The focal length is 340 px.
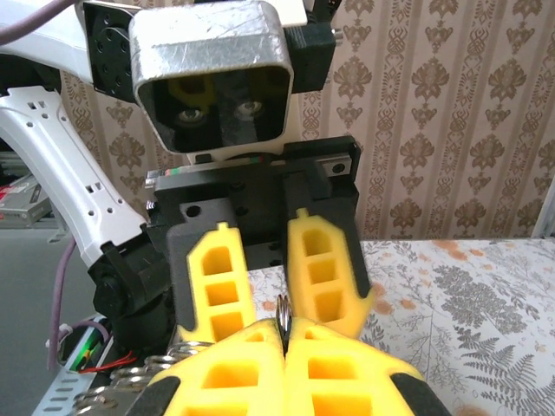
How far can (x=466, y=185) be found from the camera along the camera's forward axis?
70.3 cm

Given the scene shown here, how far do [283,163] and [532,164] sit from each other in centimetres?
74.3

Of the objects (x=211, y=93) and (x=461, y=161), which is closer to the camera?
(x=211, y=93)

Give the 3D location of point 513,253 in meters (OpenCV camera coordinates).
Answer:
(0.432, 0.085, 0.619)

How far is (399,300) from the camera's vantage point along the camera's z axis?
50.4 cm

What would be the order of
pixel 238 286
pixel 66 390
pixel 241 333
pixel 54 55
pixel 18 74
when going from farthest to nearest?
pixel 66 390
pixel 18 74
pixel 54 55
pixel 238 286
pixel 241 333

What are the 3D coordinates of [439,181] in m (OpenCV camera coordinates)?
(0.329, -0.054, 0.697)

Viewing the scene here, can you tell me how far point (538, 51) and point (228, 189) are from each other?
71.2 centimetres

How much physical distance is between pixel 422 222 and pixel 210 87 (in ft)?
2.390

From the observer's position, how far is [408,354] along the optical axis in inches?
16.35

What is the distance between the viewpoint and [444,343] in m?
0.429

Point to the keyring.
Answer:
[282,309]

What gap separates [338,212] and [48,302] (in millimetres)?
532

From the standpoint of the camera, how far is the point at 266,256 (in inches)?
6.97

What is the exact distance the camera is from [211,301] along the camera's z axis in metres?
0.121

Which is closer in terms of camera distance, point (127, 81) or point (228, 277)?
point (228, 277)

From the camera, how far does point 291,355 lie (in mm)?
69

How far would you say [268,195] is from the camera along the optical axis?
0.148 m
